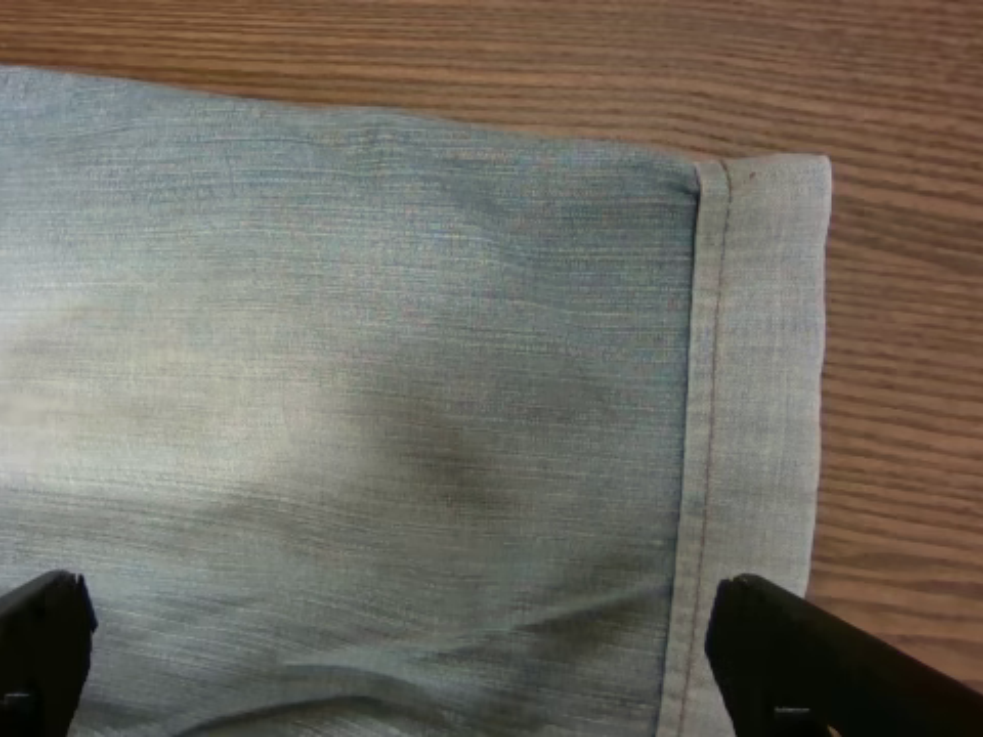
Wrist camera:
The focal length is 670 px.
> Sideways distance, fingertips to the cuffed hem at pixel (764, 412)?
10.6 cm to the right
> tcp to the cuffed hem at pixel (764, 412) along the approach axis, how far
9.9 cm
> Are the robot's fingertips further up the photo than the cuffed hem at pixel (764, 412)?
no
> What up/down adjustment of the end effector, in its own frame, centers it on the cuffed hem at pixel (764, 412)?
2.1 cm down
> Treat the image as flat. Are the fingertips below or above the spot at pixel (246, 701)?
above
